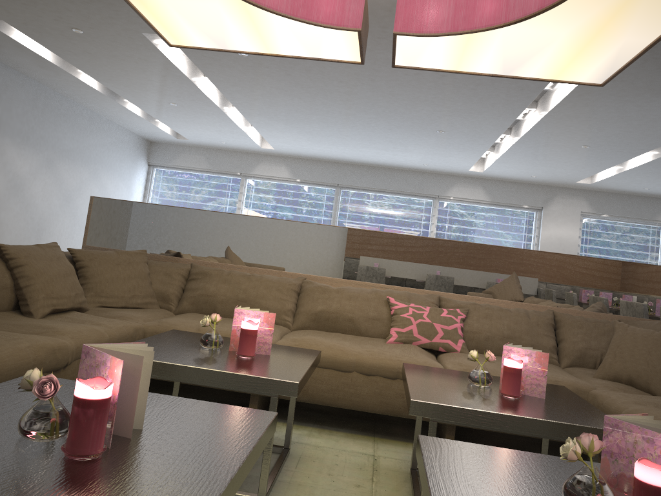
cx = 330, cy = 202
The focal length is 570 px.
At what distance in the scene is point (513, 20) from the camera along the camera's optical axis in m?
2.44

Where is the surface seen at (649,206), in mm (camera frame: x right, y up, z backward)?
(5381, -66, -9620)

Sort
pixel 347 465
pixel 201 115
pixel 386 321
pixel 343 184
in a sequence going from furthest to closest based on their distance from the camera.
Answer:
pixel 343 184, pixel 201 115, pixel 386 321, pixel 347 465

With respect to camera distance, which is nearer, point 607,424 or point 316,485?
point 607,424

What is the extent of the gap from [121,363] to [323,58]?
8.00ft

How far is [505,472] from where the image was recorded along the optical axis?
46.8 inches

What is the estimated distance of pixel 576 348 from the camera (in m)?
3.03

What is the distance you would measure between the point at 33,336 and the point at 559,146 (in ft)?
20.9

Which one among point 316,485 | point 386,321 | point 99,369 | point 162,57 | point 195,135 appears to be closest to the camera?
point 99,369

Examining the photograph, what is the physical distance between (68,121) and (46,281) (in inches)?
235

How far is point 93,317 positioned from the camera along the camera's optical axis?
2641mm

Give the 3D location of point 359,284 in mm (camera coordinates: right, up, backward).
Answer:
(177, -501, -3515)

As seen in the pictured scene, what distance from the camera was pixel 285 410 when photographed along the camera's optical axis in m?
2.94

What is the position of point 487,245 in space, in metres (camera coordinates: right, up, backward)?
(0.95, -0.26, -3.47)

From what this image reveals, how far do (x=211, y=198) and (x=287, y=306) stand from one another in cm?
756

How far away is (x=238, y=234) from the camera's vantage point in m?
3.62

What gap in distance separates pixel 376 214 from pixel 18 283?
26.3ft

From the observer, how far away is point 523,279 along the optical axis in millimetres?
3432

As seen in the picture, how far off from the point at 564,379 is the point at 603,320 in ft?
2.49

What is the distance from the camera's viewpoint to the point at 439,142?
7584 mm

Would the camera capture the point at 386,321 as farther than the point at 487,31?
Yes

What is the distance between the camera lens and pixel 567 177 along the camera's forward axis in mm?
8855

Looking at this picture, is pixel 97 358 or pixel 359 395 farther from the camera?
pixel 359 395
